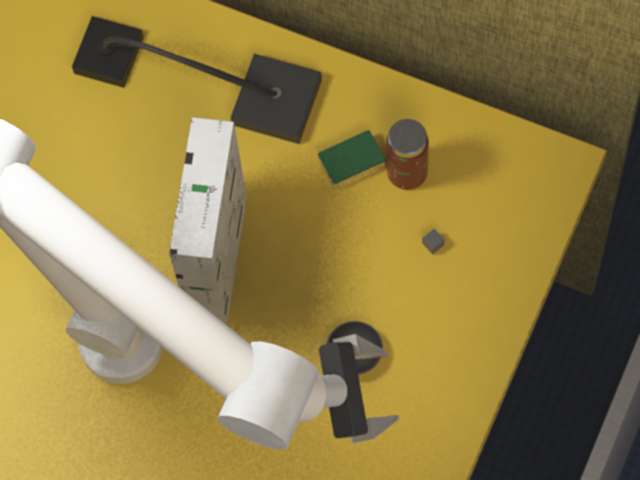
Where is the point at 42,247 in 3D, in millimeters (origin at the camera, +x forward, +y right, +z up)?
(2732, -340, -9)

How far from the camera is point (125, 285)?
2.700 meters

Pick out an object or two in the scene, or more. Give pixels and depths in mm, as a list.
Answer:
- box [209,215]: 3044 mm
- jar [407,154]: 3219 mm

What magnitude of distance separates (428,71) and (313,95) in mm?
322

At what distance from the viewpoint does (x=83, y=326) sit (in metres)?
3.079

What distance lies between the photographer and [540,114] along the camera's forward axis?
359.8 cm

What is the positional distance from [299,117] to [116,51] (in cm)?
30.4

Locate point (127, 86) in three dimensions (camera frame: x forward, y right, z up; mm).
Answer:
(3421, -296, 236)

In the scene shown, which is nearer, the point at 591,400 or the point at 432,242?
the point at 432,242

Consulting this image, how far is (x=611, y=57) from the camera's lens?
3.315m

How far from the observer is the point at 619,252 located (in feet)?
13.978

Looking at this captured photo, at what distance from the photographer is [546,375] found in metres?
4.177

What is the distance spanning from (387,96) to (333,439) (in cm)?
54.9

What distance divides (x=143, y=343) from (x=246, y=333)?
0.153 metres

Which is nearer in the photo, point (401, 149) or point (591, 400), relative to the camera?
point (401, 149)

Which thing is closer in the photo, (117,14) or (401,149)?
(401,149)

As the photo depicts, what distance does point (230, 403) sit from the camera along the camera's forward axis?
267.8 cm

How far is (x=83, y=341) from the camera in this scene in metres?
3.133
